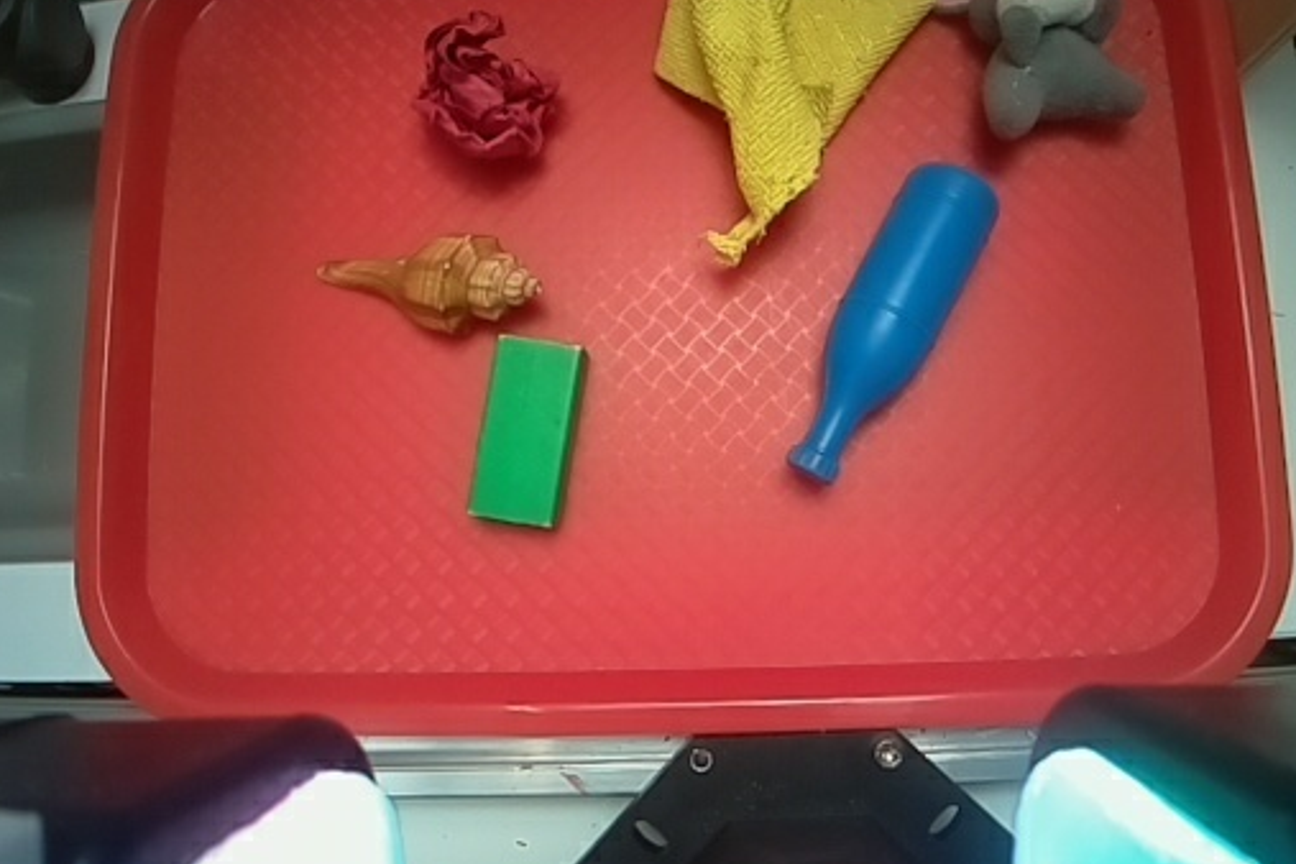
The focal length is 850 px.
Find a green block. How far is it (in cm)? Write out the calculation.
Location: (530, 430)
Edges: (512, 526), (543, 342)
Apparent size = √((543 - 512)² + (526 - 342)²) = 187 px
Real size ≈ 6.2 cm
Distance from the camera = focal length · real size / apparent size = 850 · 6.2 / 187 = 28.2 cm
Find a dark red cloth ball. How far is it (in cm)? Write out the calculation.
Location: (481, 88)
Edges: (432, 32), (533, 157)
Apparent size = √((533 - 432)² + (157 - 32)²) = 161 px
Real size ≈ 5.1 cm
Distance from the camera = focal length · real size / apparent size = 850 · 5.1 / 161 = 26.9 cm
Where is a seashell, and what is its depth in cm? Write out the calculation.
Location: (448, 285)
Edges: (422, 250), (441, 332)
Apparent size = √((441 - 422)² + (332 - 250)²) = 84 px
Real size ≈ 2.8 cm
Distance from the camera = focal length · real size / apparent size = 850 · 2.8 / 84 = 28.3 cm
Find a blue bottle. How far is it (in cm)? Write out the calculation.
Location: (895, 318)
Edges: (807, 477), (968, 171)
Apparent size = √((968 - 807)² + (477 - 171)²) = 346 px
Real size ≈ 11.1 cm
Distance from the camera = focal length · real size / apparent size = 850 · 11.1 / 346 = 27.3 cm
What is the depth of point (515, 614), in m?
0.288
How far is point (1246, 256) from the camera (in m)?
0.281
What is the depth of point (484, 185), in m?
0.305
